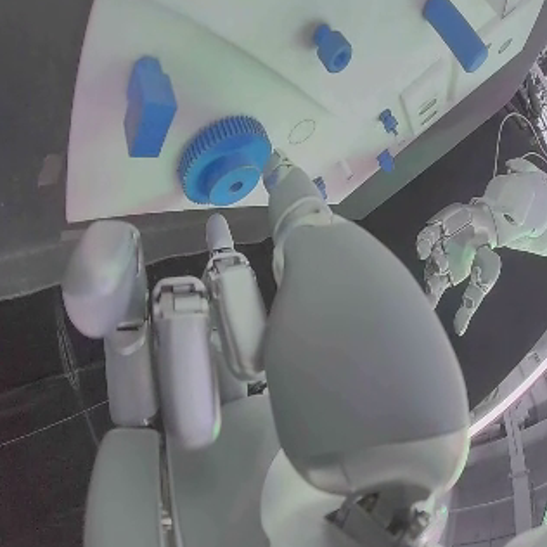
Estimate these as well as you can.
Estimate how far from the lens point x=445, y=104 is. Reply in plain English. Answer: Around 21.8 cm.
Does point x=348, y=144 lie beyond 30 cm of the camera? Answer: nope
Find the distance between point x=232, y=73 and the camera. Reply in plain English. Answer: Somewhere near 9.1 cm.
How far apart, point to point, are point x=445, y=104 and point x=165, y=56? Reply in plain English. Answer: Around 32.1 cm.
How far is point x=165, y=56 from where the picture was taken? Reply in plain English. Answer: About 6.8 cm.
